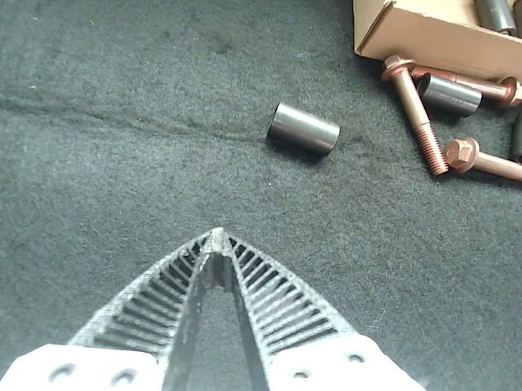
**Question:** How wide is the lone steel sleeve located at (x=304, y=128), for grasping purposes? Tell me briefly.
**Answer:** 0.7 inches wide.

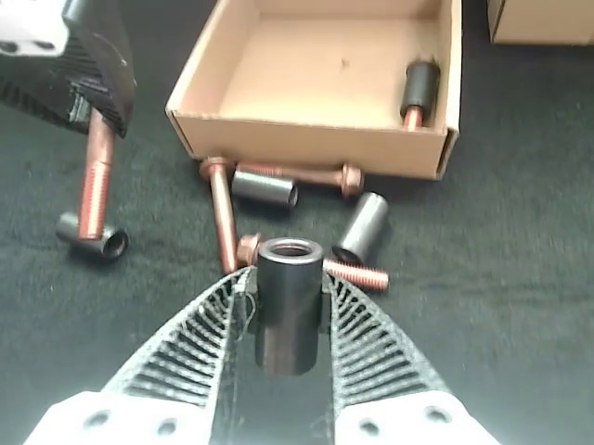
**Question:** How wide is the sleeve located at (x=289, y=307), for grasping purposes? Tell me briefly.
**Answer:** 0.7 inches wide.

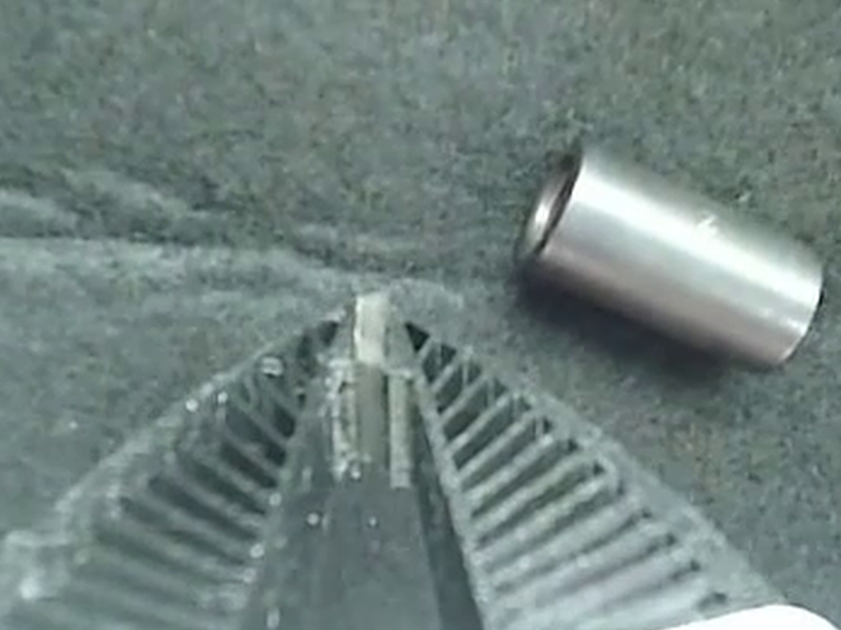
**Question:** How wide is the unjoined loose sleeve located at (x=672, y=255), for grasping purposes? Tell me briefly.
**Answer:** 0.7 inches wide.

